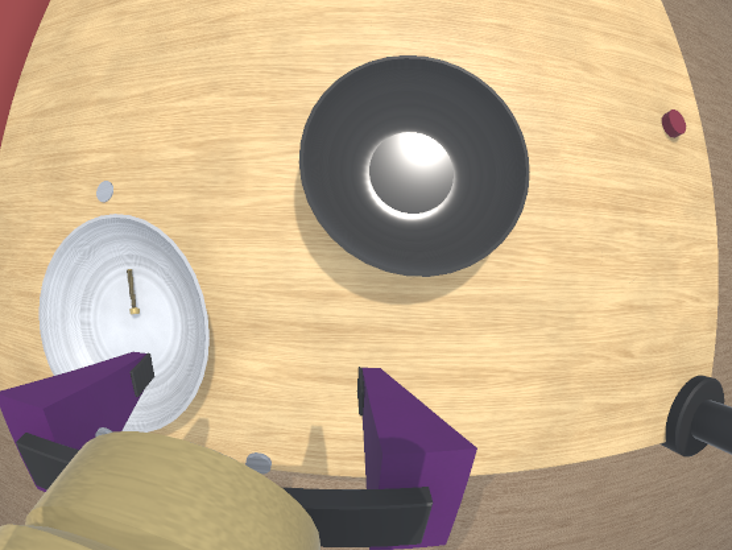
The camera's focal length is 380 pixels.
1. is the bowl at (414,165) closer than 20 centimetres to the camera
No
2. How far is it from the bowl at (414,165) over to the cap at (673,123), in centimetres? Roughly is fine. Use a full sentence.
Going straight from the bowl at (414,165) to the cap at (673,123) covers 30 centimetres.
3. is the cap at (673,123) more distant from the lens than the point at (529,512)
No
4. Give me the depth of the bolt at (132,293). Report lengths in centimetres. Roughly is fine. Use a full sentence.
In camera coordinates, the bolt at (132,293) has a depth of 29 centimetres.
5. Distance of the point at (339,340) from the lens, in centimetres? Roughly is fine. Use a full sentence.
The point at (339,340) is at a depth of 30 centimetres.
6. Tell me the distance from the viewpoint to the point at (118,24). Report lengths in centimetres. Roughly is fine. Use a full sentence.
The distance from the camera to the point at (118,24) comes out to 30 centimetres.
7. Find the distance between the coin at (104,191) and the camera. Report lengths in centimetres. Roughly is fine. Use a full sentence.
From where the picture was taken, the coin at (104,191) is about 30 centimetres away.
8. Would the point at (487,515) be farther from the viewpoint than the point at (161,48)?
Yes
